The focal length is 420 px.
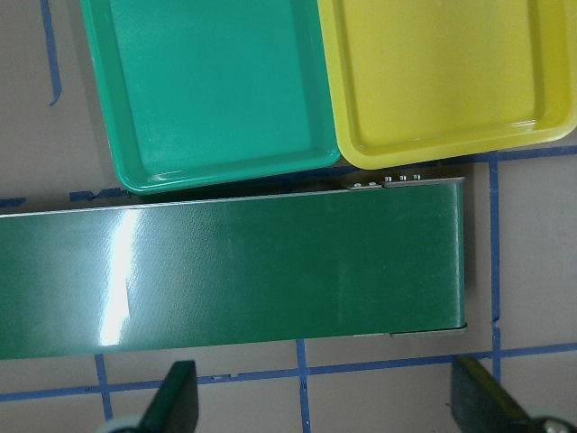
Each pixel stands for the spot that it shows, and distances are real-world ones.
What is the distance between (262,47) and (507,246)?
1.176 feet

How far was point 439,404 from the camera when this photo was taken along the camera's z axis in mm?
515

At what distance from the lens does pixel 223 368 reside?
51.0 cm

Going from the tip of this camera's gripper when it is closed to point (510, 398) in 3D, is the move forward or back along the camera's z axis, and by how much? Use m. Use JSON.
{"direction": "back", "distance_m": 0.045}

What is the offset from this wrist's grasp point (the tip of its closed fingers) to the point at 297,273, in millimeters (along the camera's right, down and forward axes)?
(-5, 0, 259)

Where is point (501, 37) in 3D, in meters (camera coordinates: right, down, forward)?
(0.229, -0.194, 0.453)

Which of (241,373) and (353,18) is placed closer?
(353,18)

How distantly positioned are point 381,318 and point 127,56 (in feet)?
1.276

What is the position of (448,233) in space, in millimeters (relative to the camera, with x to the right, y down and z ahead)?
(156, 16, 413)

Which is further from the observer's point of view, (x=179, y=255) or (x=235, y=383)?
(x=235, y=383)

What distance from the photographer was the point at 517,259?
0.490 meters

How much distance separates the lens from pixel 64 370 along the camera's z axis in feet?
1.678

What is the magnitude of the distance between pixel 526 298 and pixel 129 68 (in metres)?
0.526

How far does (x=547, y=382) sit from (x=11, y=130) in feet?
2.301

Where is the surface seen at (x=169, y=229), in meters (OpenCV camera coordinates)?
(-0.120, 0.013, 0.414)

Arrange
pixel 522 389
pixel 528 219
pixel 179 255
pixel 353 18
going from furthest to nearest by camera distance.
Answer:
pixel 522 389
pixel 528 219
pixel 353 18
pixel 179 255

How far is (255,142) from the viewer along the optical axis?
1.542ft

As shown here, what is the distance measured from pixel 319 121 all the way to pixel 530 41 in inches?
9.58

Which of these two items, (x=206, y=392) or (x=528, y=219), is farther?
(x=206, y=392)

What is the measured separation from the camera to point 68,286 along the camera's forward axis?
42.3cm

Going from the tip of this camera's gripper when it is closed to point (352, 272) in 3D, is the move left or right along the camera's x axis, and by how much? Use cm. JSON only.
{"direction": "right", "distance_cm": 5.0}

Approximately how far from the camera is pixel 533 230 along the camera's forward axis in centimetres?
48.5

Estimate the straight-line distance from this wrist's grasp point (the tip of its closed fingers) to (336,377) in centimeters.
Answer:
38.0

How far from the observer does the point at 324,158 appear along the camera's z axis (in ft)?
1.484

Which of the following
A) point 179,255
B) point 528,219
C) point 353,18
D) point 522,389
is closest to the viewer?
point 179,255

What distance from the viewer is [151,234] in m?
0.414

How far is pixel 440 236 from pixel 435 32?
0.729 feet
